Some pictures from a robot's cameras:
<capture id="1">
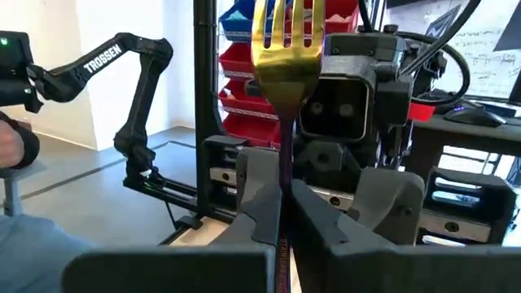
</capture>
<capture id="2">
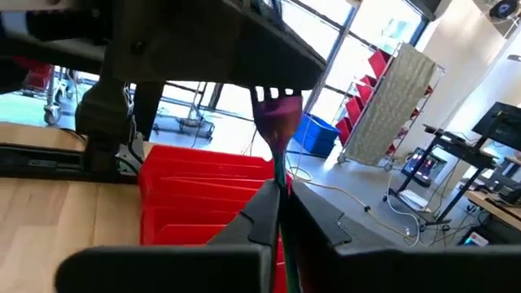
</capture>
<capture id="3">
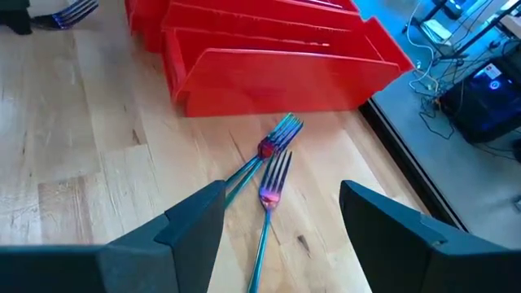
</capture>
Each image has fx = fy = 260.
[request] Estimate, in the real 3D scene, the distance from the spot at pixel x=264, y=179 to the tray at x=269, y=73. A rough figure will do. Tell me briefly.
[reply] About 11 centimeters.
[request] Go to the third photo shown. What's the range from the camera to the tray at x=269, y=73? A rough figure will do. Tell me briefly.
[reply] 24 centimeters, roughly.
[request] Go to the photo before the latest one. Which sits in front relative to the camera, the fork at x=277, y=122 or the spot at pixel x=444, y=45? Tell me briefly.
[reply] the fork at x=277, y=122
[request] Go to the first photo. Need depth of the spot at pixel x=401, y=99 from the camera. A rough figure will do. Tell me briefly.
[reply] 15 centimeters.
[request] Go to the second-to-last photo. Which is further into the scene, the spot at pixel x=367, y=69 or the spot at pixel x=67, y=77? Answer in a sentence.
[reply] That would be the spot at pixel x=367, y=69.
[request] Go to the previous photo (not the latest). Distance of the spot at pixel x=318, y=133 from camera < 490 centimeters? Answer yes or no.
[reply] Yes.
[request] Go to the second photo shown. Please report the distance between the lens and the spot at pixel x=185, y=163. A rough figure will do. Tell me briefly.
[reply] About 50 centimeters.
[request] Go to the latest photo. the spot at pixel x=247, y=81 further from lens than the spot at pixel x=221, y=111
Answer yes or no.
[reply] No.
